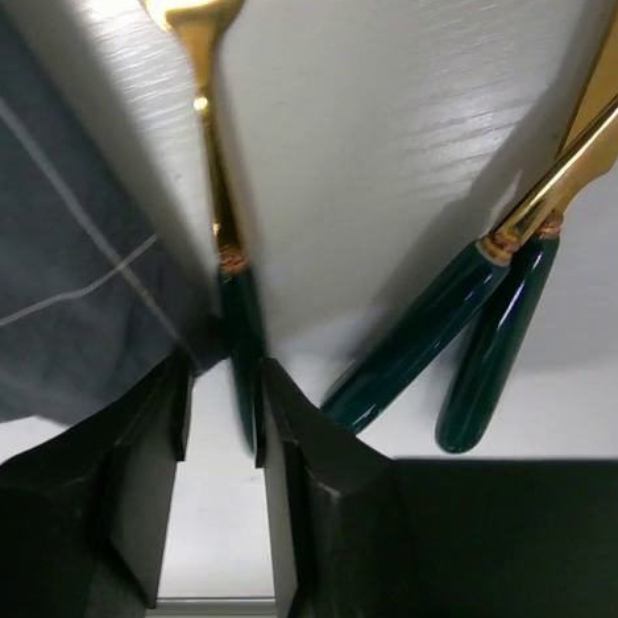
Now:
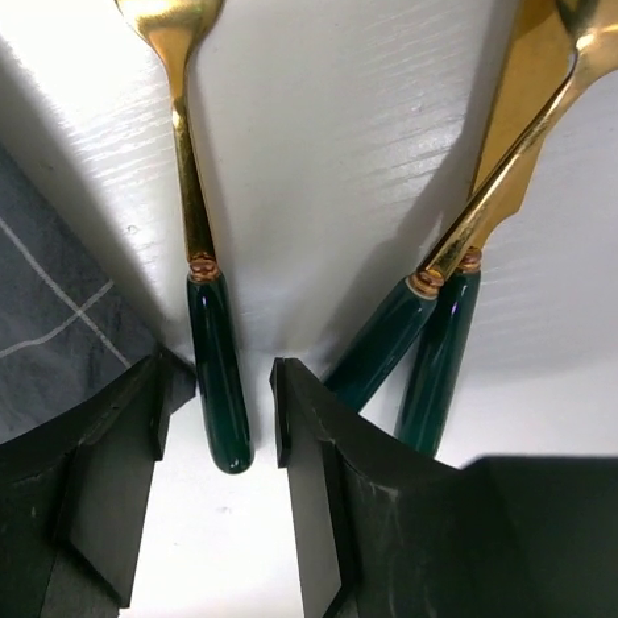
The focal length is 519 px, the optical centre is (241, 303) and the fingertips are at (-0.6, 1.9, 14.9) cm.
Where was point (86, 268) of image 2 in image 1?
[131, 217]
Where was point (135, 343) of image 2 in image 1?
[177, 303]
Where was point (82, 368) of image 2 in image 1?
[121, 325]
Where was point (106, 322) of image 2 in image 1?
[148, 278]
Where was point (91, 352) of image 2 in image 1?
[131, 309]
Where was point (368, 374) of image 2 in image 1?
[419, 349]
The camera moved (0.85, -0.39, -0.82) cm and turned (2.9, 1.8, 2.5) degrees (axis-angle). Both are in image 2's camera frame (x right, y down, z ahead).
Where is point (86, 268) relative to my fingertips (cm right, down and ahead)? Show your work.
Match in image 1: (131, 217)
Lens distortion: small
Corrected for the turn = (131, 217) rotated by (-2.9, -1.8, -2.5) degrees = (112, 248)
Disparity in x = 112 - 86 = 26 px
Pixels from centre = 112 - 241 = -129 px
Depth = (focal length × move right - pixels from centre × move ahead) / disparity = (519 × 0.85 - (-129) × (-0.82)) / 26 = (441.15 - 105.78) / 26 = 335.37 / 26 = 12.9 cm
Right of the camera = (x - centre x) × depth / focal length = (86 - 241) × 12.9 / 519 = -3.9 cm
Down from the camera = (y - centre y) × depth / focal length = (268 - 303) × 12.9 / 519 = -0.9 cm
From the fingertips = (right, down, depth) - fingertips = (-3.9, -0.9, 12.9) - (-0.6, 1.9, 14.9) = (-3.3, -2.8, -2.0) cm
Between the fingers? no
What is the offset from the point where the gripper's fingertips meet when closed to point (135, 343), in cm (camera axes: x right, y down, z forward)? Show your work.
Match in image 1: (177, 303)
Lens distortion: small
Corrected for the turn = (177, 303) rotated by (-2.9, -1.8, -2.5) degrees = (161, 333)
Disparity in x = 161 - 135 = 26 px
Pixels from centre = 161 - 241 = -80 px
Depth = (focal length × move right - pixels from centre × move ahead) / disparity = (519 × 0.85 - (-80) × (-0.82)) / 26 = (441.15 - 65.6) / 26 = 375.55 / 26 = 14.4 cm
Right of the camera = (x - centre x) × depth / focal length = (135 - 241) × 14.4 / 519 = -2.9 cm
Down from the camera = (y - centre y) × depth / focal length = (343 - 303) × 14.4 / 519 = 1.1 cm
From the fingertips = (right, down, depth) - fingertips = (-2.9, 1.1, 14.4) - (-0.6, 1.9, 14.9) = (-2.3, -0.8, -0.5) cm
Between the fingers? maybe
